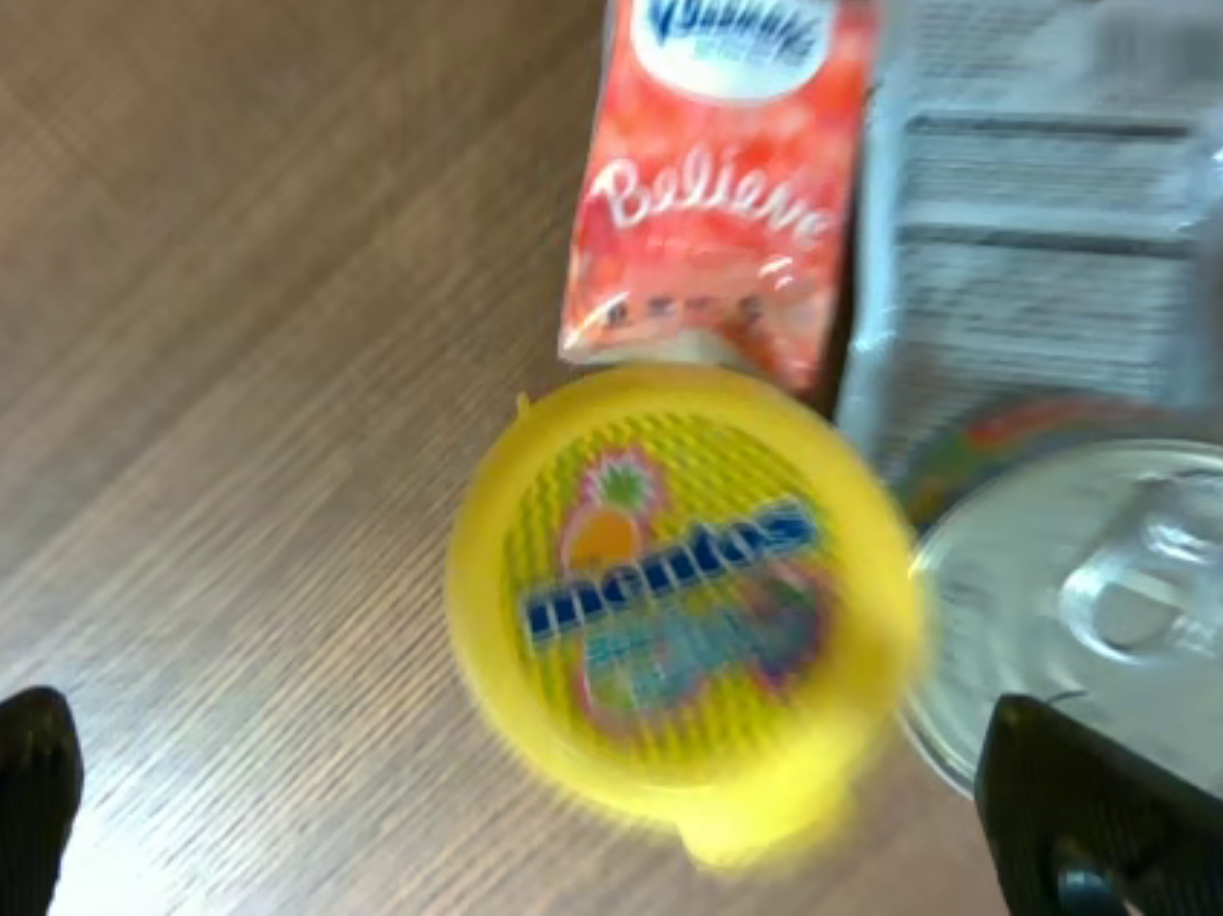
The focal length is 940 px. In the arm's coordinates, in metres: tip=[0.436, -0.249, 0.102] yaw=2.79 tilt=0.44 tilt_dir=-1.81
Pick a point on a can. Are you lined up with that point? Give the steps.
Can: at (1146, 573)
Where the gripper would land: (558, 558)
Error right in the image ~ 0.100 m
Error up in the image ~ 0.006 m
Image right, in the arm's axes = (cos(yaw), sin(yaw)) = (cos(2.79), sin(2.79)) = (-0.939, 0.344)
Image up, in the arm's axes = (-sin(yaw), cos(yaw)) = (-0.344, -0.939)
Move = error right * image right + error up * image up = 0.100 * (-0.939, 0.344) + 0.006 * (-0.344, -0.939) = (-0.096, 0.029) m
Goal = tip + move = (0.436, -0.249) + (-0.096, 0.029) = (0.340, -0.220) m
Distance to move = sqrt((-0.096)**2 + 0.029**2) = 0.100 m
Lined up (within 0.02 m)? 0.100 >= 0.02, so no
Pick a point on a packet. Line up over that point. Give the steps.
Packet: at (706, 247)
Where the gripper would land: (558, 558)
Error right in the image ~ 0.027 m
Error up in the image ~ 0.062 m
Image right, in the arm's axes = (cos(yaw), sin(yaw)) = (cos(2.79), sin(2.79)) = (-0.939, 0.344)
Image up, in the arm's axes = (-sin(yaw), cos(yaw)) = (-0.344, -0.939)
Move = error right * image right + error up * image up = 0.027 * (-0.939, 0.344) + 0.062 * (-0.344, -0.939) = (-0.047, -0.049) m
Goal = tip + move = (0.436, -0.249) + (-0.047, -0.049) = (0.389, -0.298) m
Distance to move = sqrt((-0.047)**2 + (-0.049)**2) = 0.068 m
Lined up before moving (within 0.02 m)? 0.068 >= 0.02, so no
